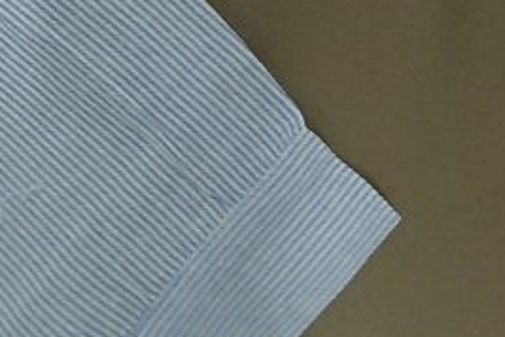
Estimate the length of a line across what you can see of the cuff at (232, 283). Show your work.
Actual size ≈ 4.3 cm
Endpoints: (196, 253), (297, 336)
Size in the image = √((297 − 196)² + (336 − 253)²) = 131 px
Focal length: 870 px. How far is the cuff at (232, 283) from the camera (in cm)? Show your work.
Distance from the camera = focal length × actual size ÷ size in the image = 870 × 4.3 ÷ 131 = 28.6 cm
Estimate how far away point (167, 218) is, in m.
0.276
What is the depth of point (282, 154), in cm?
27.5
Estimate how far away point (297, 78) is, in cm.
28.1
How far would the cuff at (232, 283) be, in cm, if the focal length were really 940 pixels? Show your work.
Distance from the camera = focal length × actual size ÷ size in the image = 940 × 4.3 ÷ 131 = 30.9 cm
